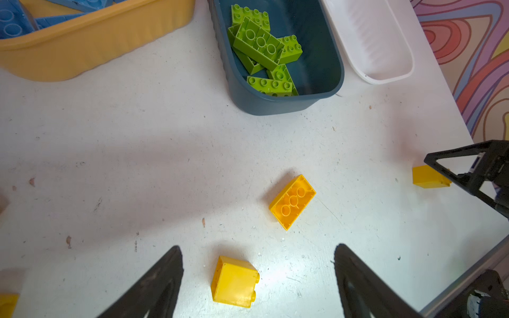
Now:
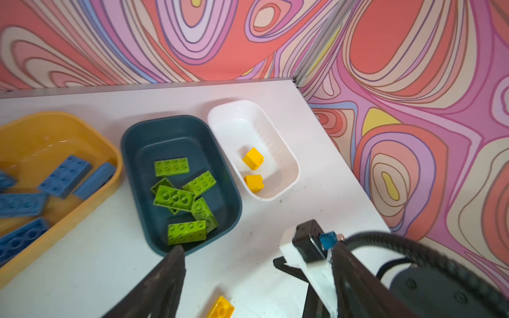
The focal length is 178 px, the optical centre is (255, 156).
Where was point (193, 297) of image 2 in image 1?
[266, 169]
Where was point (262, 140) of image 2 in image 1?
[357, 30]
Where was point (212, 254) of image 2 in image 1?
[288, 134]
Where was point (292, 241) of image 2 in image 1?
moved
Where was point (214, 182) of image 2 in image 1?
[300, 51]
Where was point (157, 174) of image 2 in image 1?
[234, 20]
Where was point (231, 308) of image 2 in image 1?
[311, 191]
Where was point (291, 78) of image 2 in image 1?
out of view
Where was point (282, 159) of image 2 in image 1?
[383, 54]
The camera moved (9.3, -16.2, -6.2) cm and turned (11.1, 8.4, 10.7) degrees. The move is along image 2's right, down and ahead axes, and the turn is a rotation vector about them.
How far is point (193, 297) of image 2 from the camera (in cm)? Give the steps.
Match in image 1: (266, 169)
Lens distortion: small, but non-square pixels can throw off triangulation
Depth ≈ 30.6 cm
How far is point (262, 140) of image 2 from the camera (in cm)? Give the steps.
Match in image 1: (357, 30)
Lens distortion: small, but non-square pixels can throw off triangulation
Depth ≈ 51.2 cm
